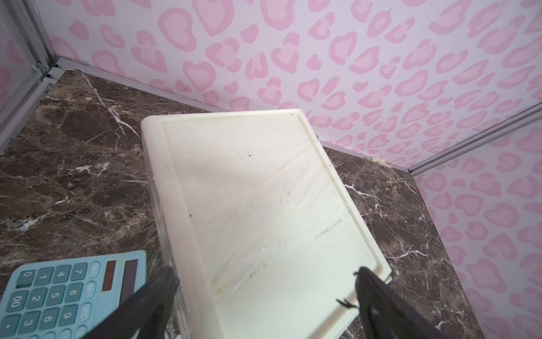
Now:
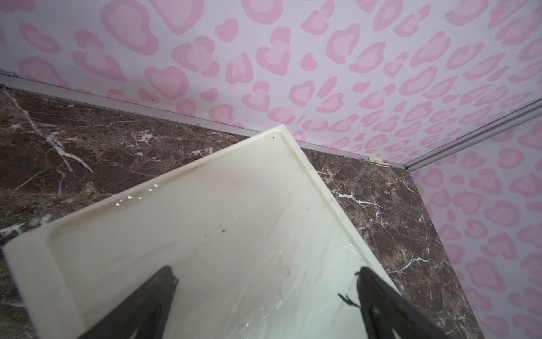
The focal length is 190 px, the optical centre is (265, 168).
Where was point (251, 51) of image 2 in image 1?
[267, 51]
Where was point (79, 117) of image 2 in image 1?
[131, 97]
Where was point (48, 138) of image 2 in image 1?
[109, 109]
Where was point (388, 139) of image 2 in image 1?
[390, 140]
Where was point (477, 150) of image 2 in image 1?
[477, 154]
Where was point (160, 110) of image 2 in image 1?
[191, 98]
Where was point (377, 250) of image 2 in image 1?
[375, 236]
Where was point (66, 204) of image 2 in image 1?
[120, 157]
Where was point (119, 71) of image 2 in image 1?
[164, 64]
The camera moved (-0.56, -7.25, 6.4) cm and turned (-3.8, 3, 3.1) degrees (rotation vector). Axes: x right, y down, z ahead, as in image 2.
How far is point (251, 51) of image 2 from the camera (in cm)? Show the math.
Match in image 1: (267, 51)
Lens distortion: small, but non-square pixels can throw off triangulation
Estimated depth ~ 32.3 cm
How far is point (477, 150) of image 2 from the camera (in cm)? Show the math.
Match in image 1: (477, 154)
Lens distortion: small
With the camera's turn undone = (477, 154) rotated by (3.8, -3, -3.1) degrees = (456, 132)
Shift in x = 456 - 477 = -21 px
Pixels from centre = 456 - 265 = 191 px
Depth = (focal length * move right - pixels from centre * move ahead) / shift = (190 * (-0.56) - 191 * 6.4) / (-21) = (-106.4 - 1222.4) / (-21) = -1328.8 / (-21) = 63.3 cm
